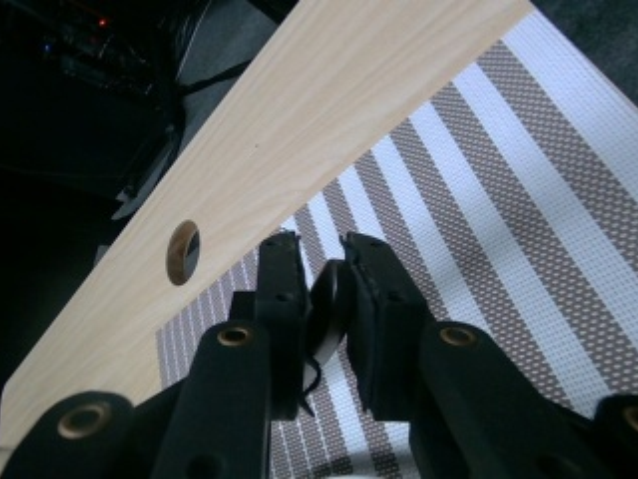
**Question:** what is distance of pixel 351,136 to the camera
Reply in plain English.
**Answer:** Pixel 351,136 is at a depth of 22.1 cm.

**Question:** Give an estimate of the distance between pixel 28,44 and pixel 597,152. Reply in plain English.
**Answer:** The real-world distance between pixel 28,44 and pixel 597,152 is approximately 191.8 cm.

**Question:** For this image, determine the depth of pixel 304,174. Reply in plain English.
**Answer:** Pixel 304,174 appears at a camera distance of 24.1 cm.

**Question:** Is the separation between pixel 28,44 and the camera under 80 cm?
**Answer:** No

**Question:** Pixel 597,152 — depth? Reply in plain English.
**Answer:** Pixel 597,152 sits 14.6 cm from the camera.

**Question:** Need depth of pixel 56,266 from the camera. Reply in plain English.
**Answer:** Pixel 56,266 appears at a camera distance of 153.9 cm.

